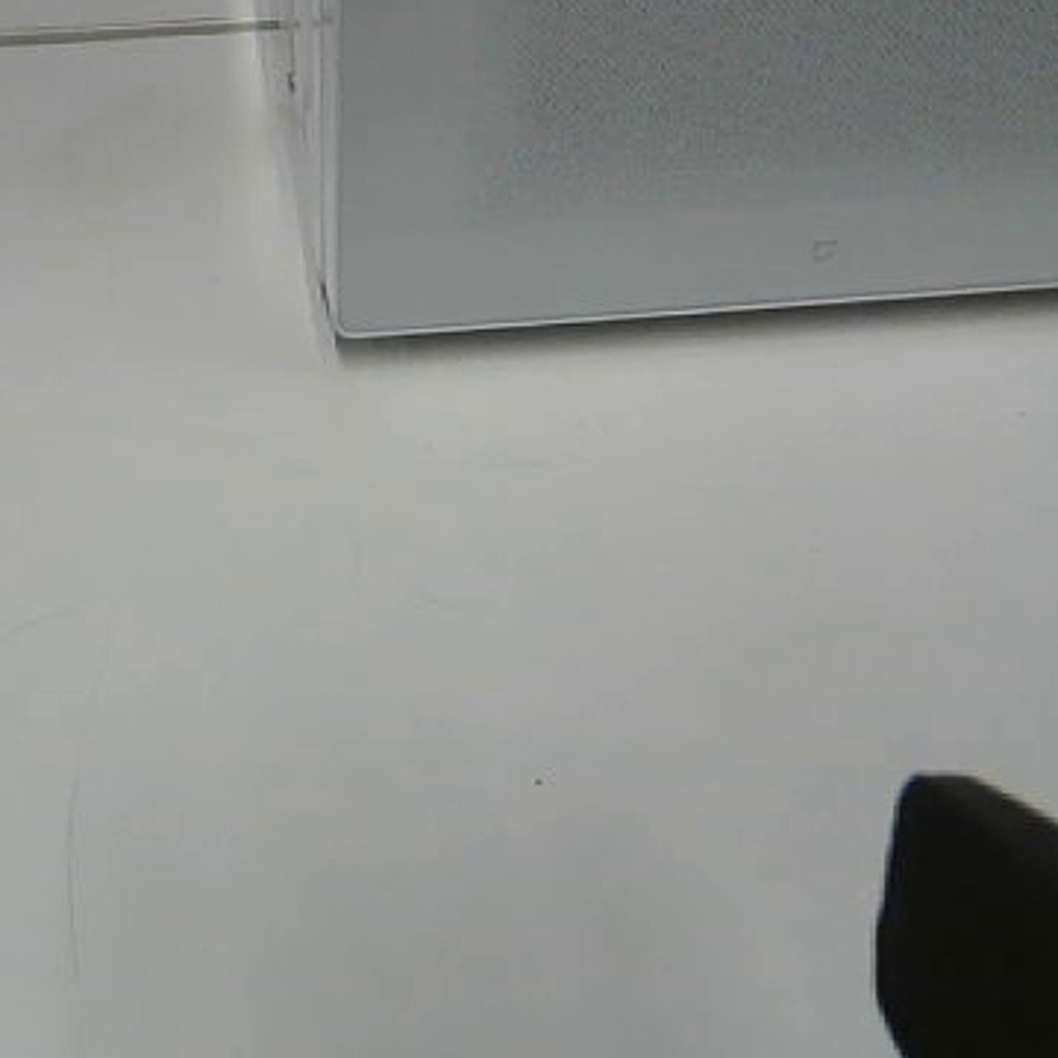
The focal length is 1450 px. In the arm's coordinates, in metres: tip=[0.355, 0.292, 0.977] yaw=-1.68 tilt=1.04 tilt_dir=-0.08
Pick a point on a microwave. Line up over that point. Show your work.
Microwave: at (559, 130)
Where the gripper would land: below the image
Error right in the image ≈ 0.075 m
Error up in the image ≈ 0.355 m
Image right, in the arm's axes = (cos(yaw), sin(yaw)) = (cos(-1.68), sin(-1.68)) = (-0.109, -0.994)
Image up, in the arm's axes = (-sin(yaw), cos(yaw)) = (0.994, -0.109)
Move = error right × image right + error up × image up = 0.075 × (-0.109, -0.994) + 0.355 × (0.994, -0.109) = (0.345, -0.113) m
Goal = tip + move = (0.355, 0.292) + (0.345, -0.113) = (0.700, 0.179) m
Distance to move = √(0.345² + (-0.113)²) = 0.363 m
Lined up before the move (within 0.02 m)? 0.363 ≥ 0.02, so no
